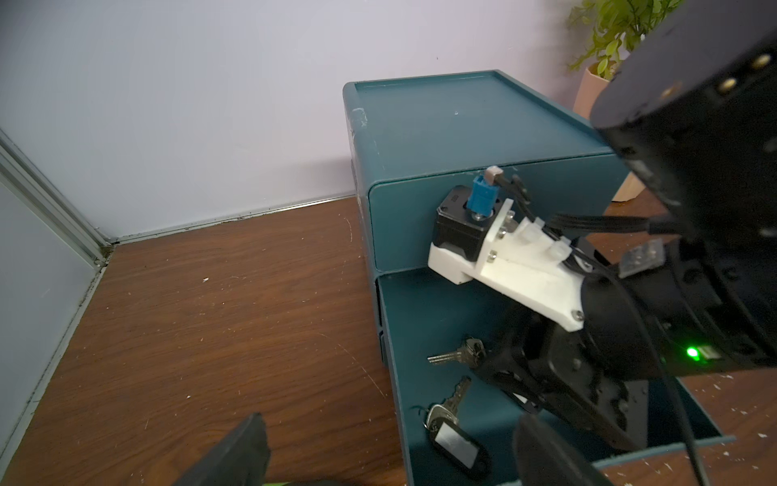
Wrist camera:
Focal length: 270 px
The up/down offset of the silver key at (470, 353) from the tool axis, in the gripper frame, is 8.8 centimeters down.
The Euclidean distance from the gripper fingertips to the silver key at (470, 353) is 16.7 centimeters.
